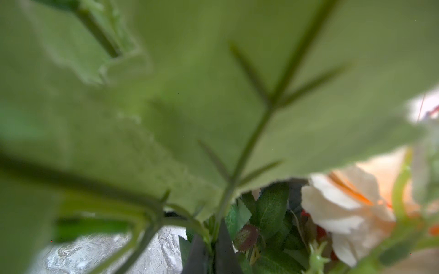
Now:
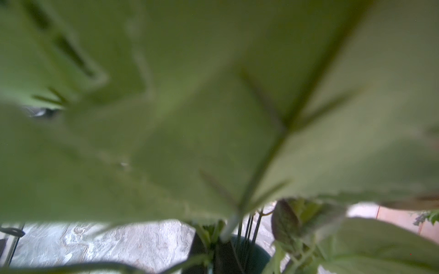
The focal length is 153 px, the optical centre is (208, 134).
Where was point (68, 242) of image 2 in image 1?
[49, 265]
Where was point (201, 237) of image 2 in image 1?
on the gripper
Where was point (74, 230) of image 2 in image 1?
[58, 252]
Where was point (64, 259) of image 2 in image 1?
out of view
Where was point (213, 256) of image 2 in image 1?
on the gripper
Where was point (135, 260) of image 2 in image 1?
out of view
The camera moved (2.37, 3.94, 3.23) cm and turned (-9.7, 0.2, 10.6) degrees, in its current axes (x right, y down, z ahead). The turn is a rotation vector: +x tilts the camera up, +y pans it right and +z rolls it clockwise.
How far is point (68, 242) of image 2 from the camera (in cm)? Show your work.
In image 1: (49, 265)
Lens distortion: small, but non-square pixels can throw off triangulation
Depth by eye ~ 37.8 cm
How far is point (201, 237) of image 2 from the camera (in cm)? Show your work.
In image 1: it moves with the camera, so can't triangulate
Depth by eye ~ 7.1 cm
